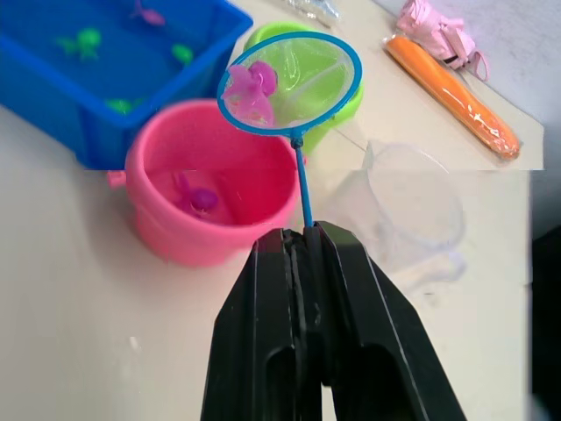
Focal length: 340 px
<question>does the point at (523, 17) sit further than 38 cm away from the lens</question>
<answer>Yes.</answer>
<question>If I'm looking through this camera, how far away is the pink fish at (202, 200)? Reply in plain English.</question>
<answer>I'd estimate 26.5 cm.</answer>
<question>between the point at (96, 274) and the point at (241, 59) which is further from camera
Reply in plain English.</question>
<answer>That would be the point at (96, 274).</answer>
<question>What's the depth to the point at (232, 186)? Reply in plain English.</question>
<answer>Depth: 27.7 cm.</answer>
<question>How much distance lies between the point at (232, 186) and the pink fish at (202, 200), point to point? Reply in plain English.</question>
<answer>roughly 2.7 cm</answer>
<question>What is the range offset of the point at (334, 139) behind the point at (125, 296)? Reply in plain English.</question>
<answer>Approximately 17.7 cm.</answer>
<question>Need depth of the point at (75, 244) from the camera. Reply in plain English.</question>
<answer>Somewhere near 23.4 cm.</answer>
